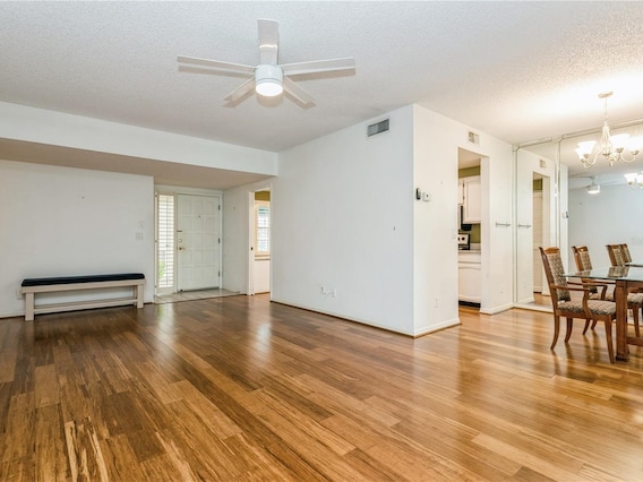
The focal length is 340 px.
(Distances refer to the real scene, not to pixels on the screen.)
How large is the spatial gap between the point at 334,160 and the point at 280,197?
4.95 ft

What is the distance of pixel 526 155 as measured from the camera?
5.91m

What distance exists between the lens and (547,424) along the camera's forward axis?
2.14m

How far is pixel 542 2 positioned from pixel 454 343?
122 inches

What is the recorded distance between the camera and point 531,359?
129 inches

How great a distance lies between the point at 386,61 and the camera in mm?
3012

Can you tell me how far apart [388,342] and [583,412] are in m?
1.82

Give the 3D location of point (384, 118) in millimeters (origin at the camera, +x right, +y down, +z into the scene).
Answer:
(786, -1553, 4334)

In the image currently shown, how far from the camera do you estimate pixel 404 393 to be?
8.40ft

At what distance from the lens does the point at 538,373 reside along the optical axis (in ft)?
9.61

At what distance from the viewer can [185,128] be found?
475 centimetres

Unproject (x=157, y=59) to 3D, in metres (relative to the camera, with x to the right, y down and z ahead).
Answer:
(-1.43, -1.58, 2.90)

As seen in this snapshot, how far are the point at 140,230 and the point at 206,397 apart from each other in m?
4.64

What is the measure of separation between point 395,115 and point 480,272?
2929 millimetres

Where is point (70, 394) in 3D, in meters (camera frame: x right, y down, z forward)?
(-1.87, 1.14, 2.47)

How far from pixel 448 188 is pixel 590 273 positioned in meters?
1.78

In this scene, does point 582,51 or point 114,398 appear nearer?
point 114,398

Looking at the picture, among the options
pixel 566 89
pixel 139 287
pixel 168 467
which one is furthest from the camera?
pixel 139 287

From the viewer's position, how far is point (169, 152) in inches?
195

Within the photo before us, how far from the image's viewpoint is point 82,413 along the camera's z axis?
219cm

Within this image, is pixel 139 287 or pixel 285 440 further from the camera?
pixel 139 287

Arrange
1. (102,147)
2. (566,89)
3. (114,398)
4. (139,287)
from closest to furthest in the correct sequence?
(114,398)
(566,89)
(102,147)
(139,287)
